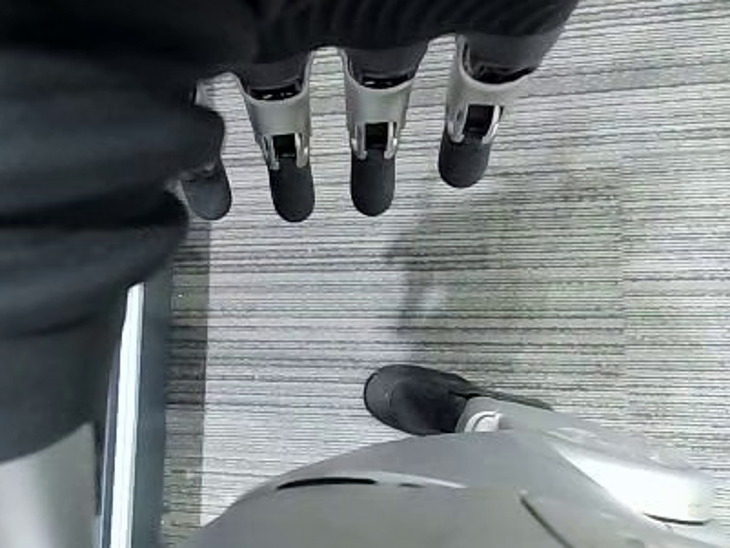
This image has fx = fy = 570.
Looking through the camera, the surface at column 366, row 499 is about 0.112 m away.
The surface at column 270, row 315 appears at a camera distance of 0.579 m.
The depth of the surface at column 259, row 374 exceeds that of the surface at column 215, row 179 by 0.411 m.
The distance from the camera to the surface at column 39, row 445 is 0.063 m.
